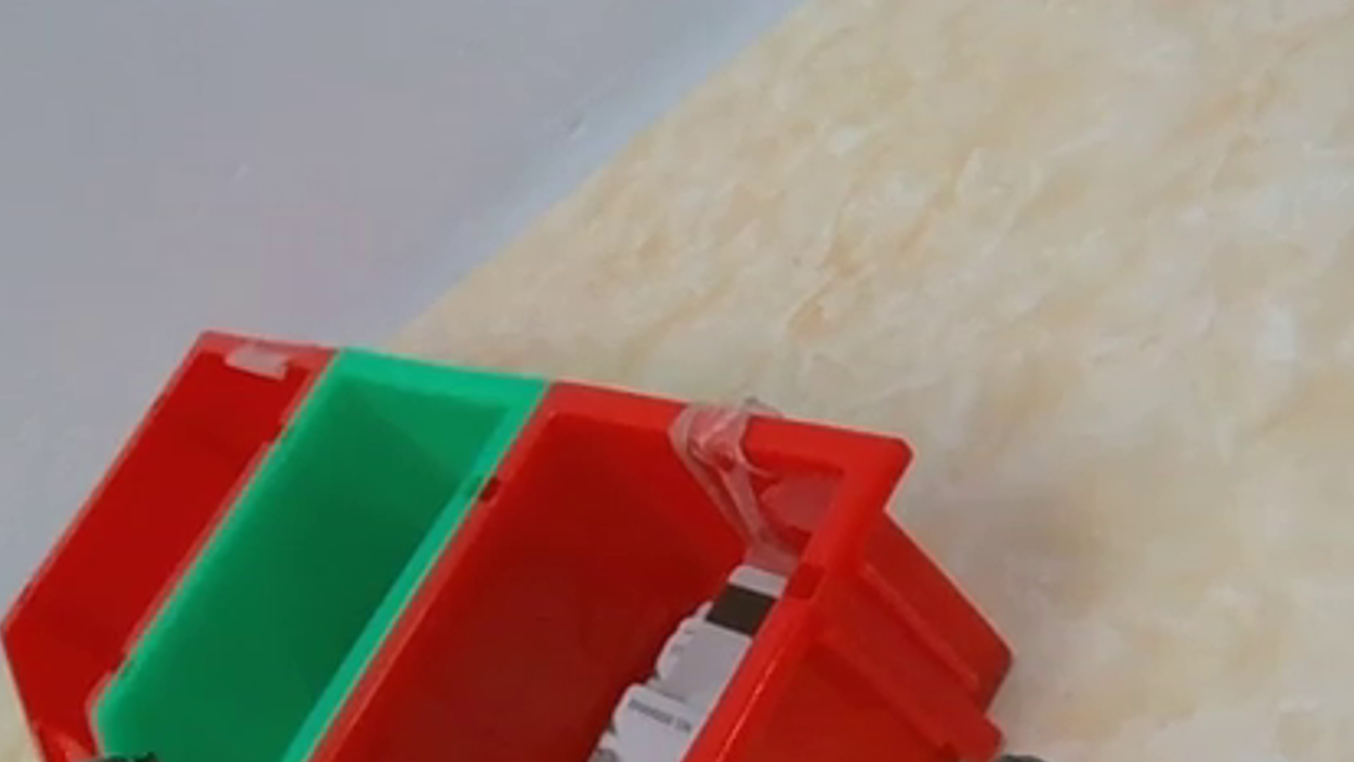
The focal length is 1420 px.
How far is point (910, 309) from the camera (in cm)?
41.7
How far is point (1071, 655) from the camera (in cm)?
32.0
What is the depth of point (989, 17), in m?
0.470
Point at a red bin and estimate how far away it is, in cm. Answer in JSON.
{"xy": [220, 410], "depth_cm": 54.8}
